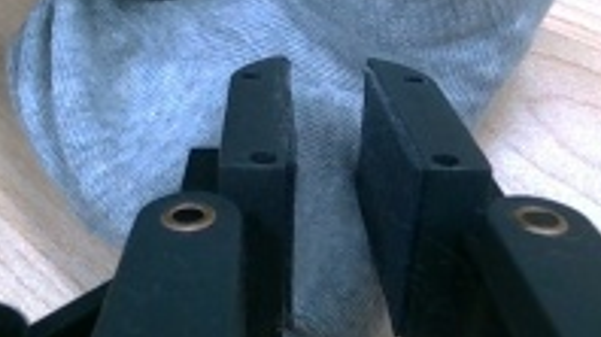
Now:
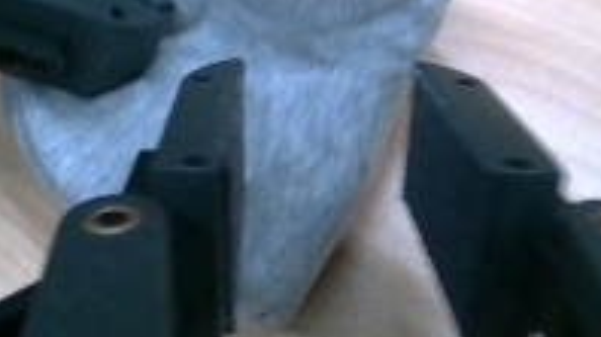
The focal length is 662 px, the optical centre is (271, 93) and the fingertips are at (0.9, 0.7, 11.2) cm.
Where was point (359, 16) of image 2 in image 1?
[437, 37]
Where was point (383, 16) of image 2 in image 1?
[465, 41]
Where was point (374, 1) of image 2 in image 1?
[458, 23]
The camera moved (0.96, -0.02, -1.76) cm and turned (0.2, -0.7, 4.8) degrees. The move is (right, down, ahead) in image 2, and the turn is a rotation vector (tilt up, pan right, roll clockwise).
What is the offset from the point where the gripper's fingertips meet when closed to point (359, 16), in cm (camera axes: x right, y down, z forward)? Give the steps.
Match in image 1: (437, 37)
Lens distortion: small
Without the rotation = (437, 37) rotated by (-0.2, 0.7, -4.8) degrees = (440, 25)
Disparity in x = 440 - 359 = 81 px
Pixels from centre = 440 - 271 = 169 px
Depth = (focal length * move right - pixels from centre * move ahead) / disparity = (662 * 0.96 - 169 * (-1.76)) / 81 = (635.52 - (-297.44)) / 81 = 932.96 / 81 = 11.5 cm
Right of the camera = (x - centre x) * depth / focal length = (359 - 271) * 11.5 / 662 = 1.5 cm
Down from the camera = (y - centre y) * depth / focal length = (16 - 93) * 11.5 / 662 = -1.3 cm
From the fingertips = (right, down, depth) - fingertips = (1.5, -1.3, 11.5) - (0.9, 0.7, 11.2) = (0.6, -2.0, 0.3) cm
Would closing now pinch that exact spot? no
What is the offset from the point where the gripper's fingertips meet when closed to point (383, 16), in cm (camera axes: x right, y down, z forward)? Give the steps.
Match in image 1: (465, 41)
Lens distortion: small
Without the rotation = (465, 41) rotated by (-0.2, 0.7, -4.8) degrees = (469, 27)
Disparity in x = 469 - 383 = 86 px
Pixels from centre = 469 - 271 = 198 px
Depth = (focal length * move right - pixels from centre * move ahead) / disparity = (662 * 0.96 - 198 * (-1.76)) / 86 = (635.52 - (-348.48)) / 86 = 984 / 86 = 11.4 cm
Right of the camera = (x - centre x) * depth / focal length = (383 - 271) * 11.4 / 662 = 1.9 cm
Down from the camera = (y - centre y) * depth / focal length = (16 - 93) * 11.4 / 662 = -1.3 cm
From the fingertips = (right, down, depth) - fingertips = (1.9, -1.3, 11.4) - (0.9, 0.7, 11.2) = (1.0, -2.0, 0.2) cm
Would closing now pinch that exact spot? no
